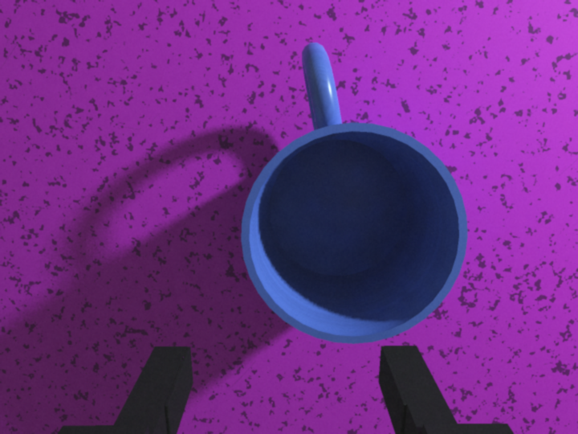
What's the left-right separation from the fingertips to the mug at (352, 224) (cm)? 3.7 cm to the right.
How far in front of the end effector tip, along its axis, is the mug at (352, 224) (cm)? About 9.6 cm.
How far ahead, along the approach direction, is point (225, 335) from the gripper fingers (cm)? About 9.5 cm.
How much left-right adjustment before the fingers are lined up with point (225, 335) (cm)? 3.7 cm to the left.
In the image seen by the wrist camera, must the arm shift upward or downward to aim at point (133, 51)? Up.
Shift needed to aim at point (10, 177), excluding any forward motion (cm)? 15.9 cm to the left and 4.3 cm up.
Point (133, 51) — left of the gripper or not? True or false? True.
